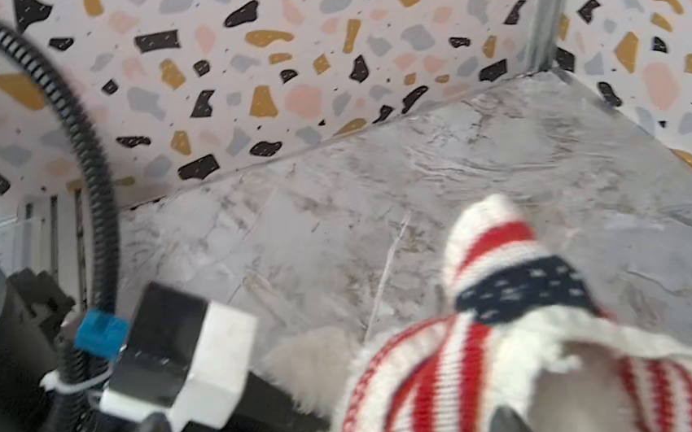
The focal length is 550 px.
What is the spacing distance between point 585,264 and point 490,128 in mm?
231

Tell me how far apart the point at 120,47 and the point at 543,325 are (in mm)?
599

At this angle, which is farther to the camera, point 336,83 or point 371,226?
point 336,83

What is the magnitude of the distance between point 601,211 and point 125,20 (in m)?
0.603

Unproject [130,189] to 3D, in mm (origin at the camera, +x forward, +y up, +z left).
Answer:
(757, 39, 300)

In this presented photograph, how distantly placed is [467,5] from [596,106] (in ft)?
0.765

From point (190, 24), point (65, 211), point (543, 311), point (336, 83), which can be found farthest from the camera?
point (336, 83)

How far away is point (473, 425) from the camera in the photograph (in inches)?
7.35

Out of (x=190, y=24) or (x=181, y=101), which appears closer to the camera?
(x=190, y=24)

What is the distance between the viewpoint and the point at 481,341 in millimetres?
198

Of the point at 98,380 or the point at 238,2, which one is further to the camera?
the point at 238,2

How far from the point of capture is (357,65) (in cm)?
78.4

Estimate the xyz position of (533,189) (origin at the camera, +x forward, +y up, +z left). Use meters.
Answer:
(0.696, 0.035, -0.233)

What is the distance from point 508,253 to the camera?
0.710ft

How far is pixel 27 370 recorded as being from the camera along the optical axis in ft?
0.804

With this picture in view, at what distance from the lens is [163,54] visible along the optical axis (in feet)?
2.165

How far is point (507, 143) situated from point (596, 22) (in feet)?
0.759

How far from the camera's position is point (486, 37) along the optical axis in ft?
2.773

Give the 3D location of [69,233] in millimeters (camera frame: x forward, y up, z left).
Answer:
(680, -16, 342)

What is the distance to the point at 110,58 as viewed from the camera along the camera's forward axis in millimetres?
637

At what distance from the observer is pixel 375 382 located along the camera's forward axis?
221mm

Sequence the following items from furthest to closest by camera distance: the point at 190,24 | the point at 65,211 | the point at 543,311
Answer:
1. the point at 65,211
2. the point at 190,24
3. the point at 543,311

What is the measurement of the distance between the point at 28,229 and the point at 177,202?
0.606 ft
